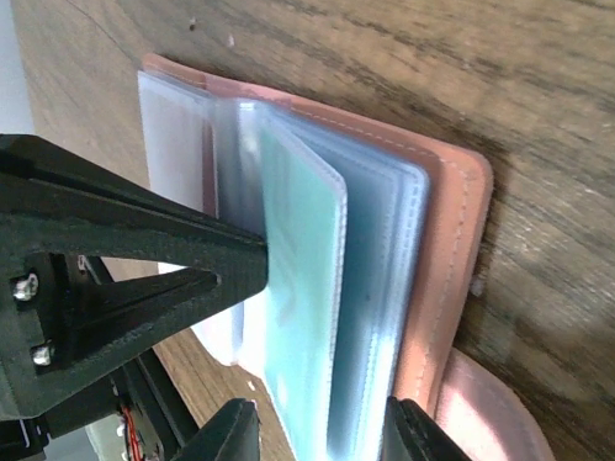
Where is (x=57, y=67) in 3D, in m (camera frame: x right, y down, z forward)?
(-0.174, -0.113, 0.339)

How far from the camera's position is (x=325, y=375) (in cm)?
11.0

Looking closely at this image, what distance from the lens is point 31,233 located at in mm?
109

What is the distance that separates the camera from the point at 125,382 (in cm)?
35.9

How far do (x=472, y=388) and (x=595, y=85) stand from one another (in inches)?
2.27

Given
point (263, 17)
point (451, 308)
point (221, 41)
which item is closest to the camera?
point (451, 308)

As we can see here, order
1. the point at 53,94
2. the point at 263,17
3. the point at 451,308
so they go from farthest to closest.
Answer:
the point at 53,94, the point at 263,17, the point at 451,308

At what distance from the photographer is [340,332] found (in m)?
0.113

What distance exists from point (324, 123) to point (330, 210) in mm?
27

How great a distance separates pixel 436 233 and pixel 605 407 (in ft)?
0.130

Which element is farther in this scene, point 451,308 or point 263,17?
point 263,17

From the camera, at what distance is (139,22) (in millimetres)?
198

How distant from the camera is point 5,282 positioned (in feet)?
0.365

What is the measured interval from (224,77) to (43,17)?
0.859ft

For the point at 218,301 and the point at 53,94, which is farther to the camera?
the point at 53,94

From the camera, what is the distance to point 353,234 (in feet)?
0.335

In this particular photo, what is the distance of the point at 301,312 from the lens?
0.393 feet

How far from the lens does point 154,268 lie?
0.275 meters

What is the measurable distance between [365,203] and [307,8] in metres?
0.050

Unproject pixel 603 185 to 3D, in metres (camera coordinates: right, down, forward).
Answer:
(0.043, -0.007, 0.069)

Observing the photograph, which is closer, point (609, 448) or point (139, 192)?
point (609, 448)

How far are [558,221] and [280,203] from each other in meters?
0.067

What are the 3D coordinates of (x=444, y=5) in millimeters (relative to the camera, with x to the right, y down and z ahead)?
(24, -39, 84)
